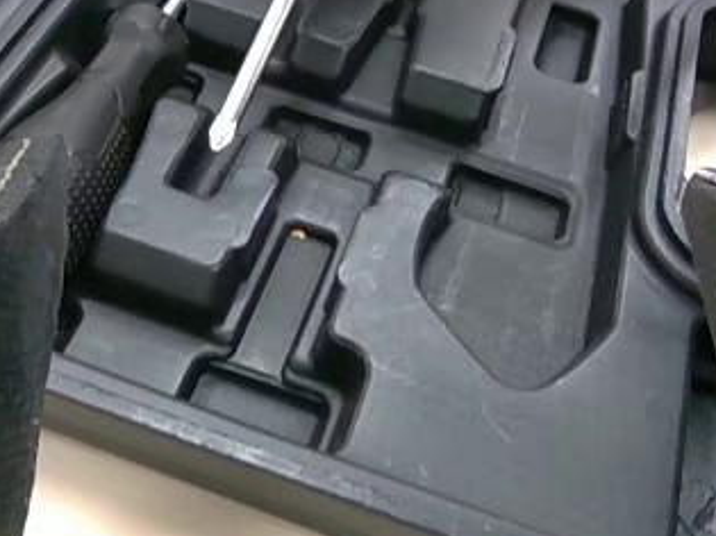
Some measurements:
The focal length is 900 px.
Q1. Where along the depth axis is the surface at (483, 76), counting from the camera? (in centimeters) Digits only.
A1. 20.9

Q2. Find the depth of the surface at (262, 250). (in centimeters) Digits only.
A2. 18.6

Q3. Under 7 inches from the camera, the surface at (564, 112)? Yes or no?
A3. no

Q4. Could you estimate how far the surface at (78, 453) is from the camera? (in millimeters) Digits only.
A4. 172

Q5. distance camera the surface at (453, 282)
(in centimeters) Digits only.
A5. 19.2

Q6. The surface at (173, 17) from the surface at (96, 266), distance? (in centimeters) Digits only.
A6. 7.1

